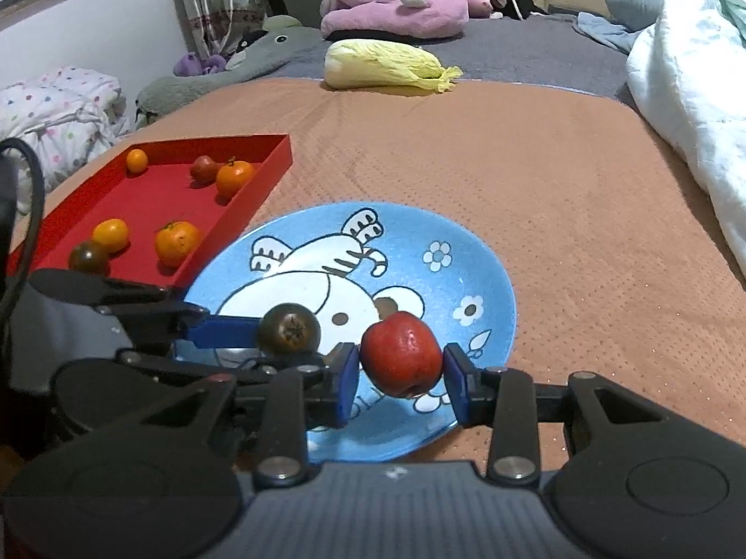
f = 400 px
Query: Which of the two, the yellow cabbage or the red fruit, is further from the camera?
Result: the yellow cabbage
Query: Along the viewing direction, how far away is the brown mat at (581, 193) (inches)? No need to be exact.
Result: 14 inches
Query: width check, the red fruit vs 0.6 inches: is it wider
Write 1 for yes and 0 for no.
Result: 1
